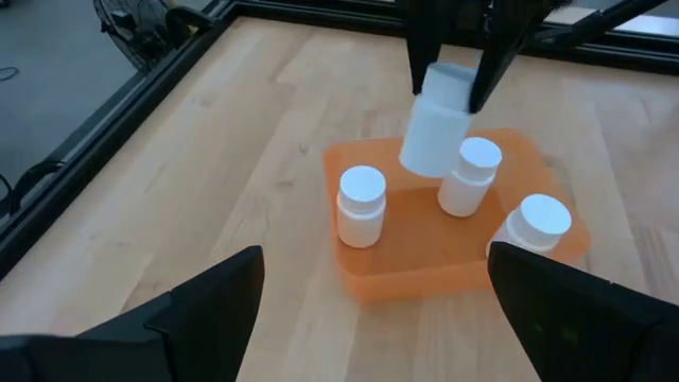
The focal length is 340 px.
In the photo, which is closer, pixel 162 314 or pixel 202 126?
pixel 162 314

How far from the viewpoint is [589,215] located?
333mm

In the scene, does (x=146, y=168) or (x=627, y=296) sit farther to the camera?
(x=146, y=168)

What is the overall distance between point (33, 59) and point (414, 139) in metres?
2.612

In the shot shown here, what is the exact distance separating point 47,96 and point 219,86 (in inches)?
76.20

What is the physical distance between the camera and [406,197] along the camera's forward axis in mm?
343

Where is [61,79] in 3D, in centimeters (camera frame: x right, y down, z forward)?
(-152.9, -62.7, 184.7)

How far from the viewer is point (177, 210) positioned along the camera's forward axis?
1.092 feet

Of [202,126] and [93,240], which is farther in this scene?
[202,126]

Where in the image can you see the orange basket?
(408, 264)

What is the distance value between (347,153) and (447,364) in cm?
18.3

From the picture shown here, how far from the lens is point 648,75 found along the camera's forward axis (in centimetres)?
47.1

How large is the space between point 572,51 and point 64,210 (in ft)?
2.138

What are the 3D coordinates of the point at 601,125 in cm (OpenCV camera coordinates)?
(31.2, -8.3, 41.1)

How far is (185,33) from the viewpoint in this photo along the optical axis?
514 millimetres

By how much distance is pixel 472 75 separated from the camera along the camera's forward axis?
0.202 metres

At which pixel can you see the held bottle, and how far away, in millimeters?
(435,134), 216 millimeters

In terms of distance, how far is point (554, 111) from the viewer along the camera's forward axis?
42.5cm

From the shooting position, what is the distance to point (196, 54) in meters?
0.485
